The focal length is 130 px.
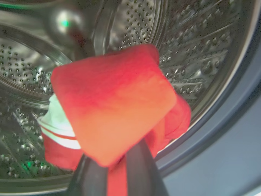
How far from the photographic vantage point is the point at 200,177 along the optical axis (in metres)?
0.179

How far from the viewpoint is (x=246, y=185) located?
0.472ft

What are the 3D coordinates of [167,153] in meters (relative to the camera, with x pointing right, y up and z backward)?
(0.059, -0.090, -0.224)

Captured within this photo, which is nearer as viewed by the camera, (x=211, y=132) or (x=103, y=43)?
(x=211, y=132)

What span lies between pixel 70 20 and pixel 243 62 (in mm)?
358

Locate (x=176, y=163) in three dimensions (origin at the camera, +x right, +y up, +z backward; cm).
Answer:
(6.8, -9.7, -20.6)

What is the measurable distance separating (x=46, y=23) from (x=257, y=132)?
0.433 metres

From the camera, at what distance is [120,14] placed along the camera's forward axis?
0.357 metres

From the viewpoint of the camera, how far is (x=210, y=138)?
0.621 ft

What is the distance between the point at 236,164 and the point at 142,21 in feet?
1.266

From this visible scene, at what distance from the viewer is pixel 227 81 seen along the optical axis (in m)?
0.183

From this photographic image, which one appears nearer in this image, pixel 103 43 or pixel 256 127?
pixel 256 127

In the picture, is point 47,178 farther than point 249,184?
Yes

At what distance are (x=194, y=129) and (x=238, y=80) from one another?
0.295ft

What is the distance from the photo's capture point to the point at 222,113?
18.5 centimetres

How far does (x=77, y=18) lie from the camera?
32.5 cm

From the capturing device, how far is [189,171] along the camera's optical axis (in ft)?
0.625

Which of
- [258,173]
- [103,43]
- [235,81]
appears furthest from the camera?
[103,43]

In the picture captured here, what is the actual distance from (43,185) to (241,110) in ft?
0.892

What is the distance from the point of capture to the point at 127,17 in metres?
0.366

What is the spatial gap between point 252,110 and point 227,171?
0.075m

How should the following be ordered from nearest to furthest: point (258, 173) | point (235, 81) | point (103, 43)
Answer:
point (258, 173)
point (235, 81)
point (103, 43)

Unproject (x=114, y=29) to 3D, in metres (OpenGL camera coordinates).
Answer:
(-0.046, 0.195, -0.373)
